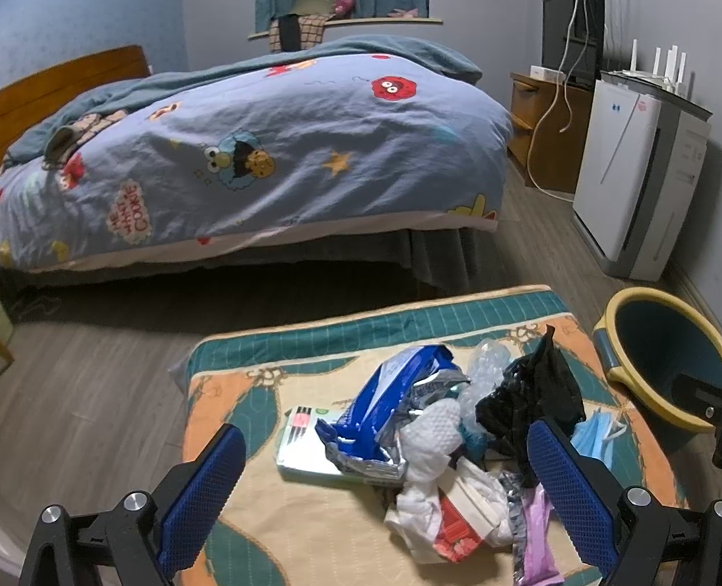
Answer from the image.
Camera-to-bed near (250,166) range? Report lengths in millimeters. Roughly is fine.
Approximately 603 mm.

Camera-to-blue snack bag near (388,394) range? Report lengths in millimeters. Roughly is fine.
Approximately 285 mm.

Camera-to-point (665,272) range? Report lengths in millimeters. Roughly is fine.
Approximately 837 mm.

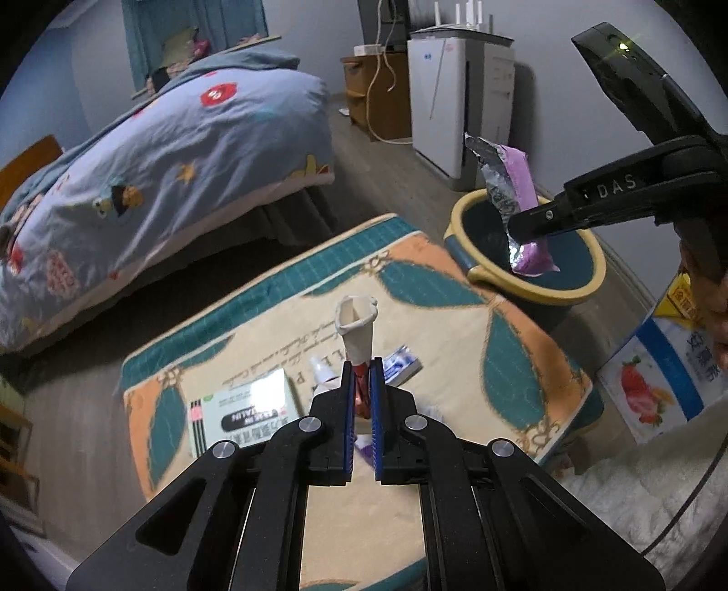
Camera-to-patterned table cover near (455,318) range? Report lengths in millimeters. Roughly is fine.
Approximately 311 mm.

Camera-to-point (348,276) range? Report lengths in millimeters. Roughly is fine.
Approximately 370 mm.

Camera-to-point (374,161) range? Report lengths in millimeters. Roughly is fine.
Approximately 1138 mm.

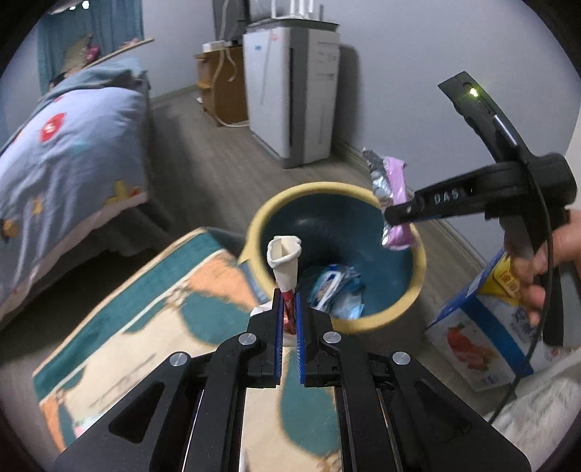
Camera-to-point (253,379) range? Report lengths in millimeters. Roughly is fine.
Approximately 66 mm.

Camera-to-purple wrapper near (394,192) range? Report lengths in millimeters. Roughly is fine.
Approximately 200 mm.

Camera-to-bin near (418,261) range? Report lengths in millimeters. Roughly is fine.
Approximately 280 mm.

